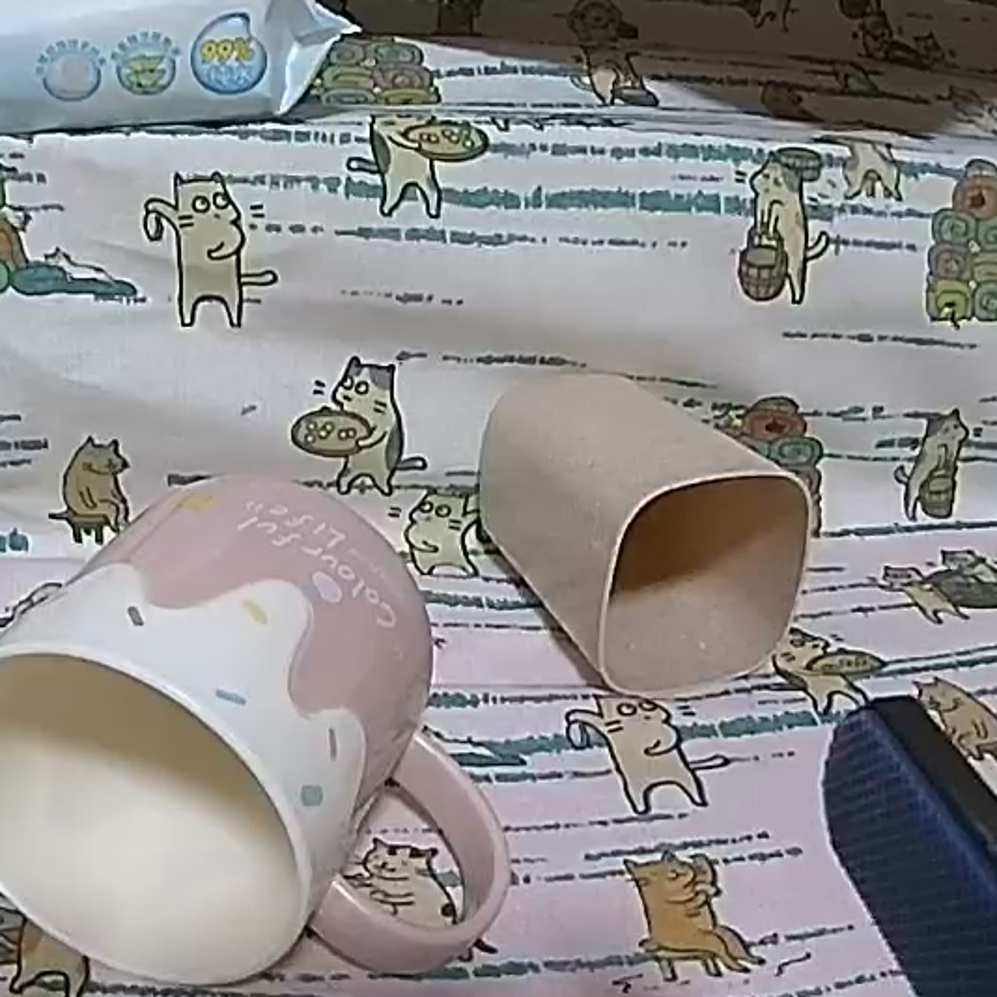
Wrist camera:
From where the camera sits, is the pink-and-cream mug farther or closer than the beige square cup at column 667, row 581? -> closer
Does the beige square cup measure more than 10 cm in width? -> no
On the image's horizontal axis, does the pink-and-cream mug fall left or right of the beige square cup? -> left
